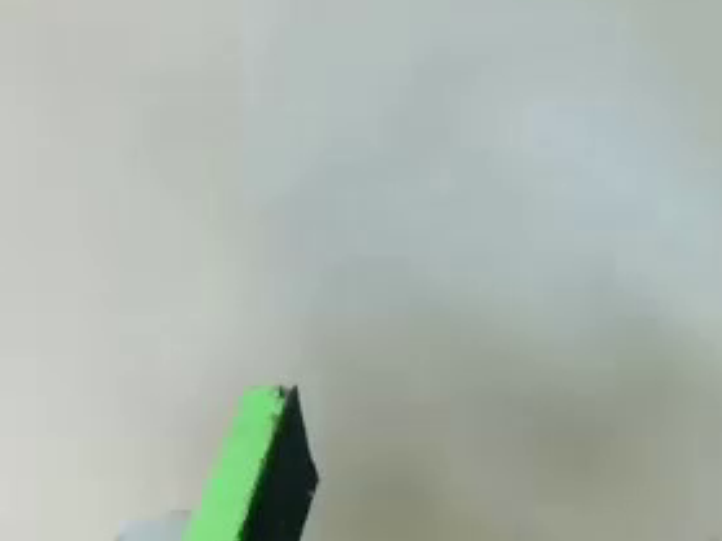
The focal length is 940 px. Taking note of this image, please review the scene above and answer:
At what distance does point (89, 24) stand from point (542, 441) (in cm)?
16.9

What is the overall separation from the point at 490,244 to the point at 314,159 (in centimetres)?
5.2

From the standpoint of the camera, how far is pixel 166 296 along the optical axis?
9.96 inches

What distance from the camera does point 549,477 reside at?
0.819 feet

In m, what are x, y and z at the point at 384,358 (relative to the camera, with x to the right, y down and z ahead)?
(0.006, 0.023, 0.251)

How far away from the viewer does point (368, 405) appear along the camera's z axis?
25.1 centimetres

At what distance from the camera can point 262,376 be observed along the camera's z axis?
25.2 cm

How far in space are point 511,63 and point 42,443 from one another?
16.8 centimetres

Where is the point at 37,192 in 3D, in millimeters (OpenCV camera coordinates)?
(-91, -20, 254)

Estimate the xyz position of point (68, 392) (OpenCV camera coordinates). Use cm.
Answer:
(-8.2, 3.5, 25.5)

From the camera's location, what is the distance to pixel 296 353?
25.2 cm

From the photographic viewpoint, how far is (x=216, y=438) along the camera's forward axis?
0.830ft

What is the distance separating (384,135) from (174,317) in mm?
75

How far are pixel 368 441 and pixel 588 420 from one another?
0.195 ft

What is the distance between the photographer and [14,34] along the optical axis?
0.832 feet

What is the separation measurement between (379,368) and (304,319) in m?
0.024

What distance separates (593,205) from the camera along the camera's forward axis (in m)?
0.248

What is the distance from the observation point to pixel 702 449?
248 millimetres
